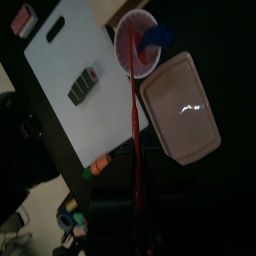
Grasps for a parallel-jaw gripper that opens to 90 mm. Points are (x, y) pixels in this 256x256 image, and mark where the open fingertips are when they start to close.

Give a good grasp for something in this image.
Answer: [[76, 74], [91, 99]]

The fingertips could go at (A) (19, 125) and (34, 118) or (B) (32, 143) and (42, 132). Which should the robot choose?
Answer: A

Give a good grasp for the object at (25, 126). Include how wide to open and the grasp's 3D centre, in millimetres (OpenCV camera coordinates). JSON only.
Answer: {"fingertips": [[28, 115], [36, 137]], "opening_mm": 63, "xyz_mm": [-349, -5, 561]}

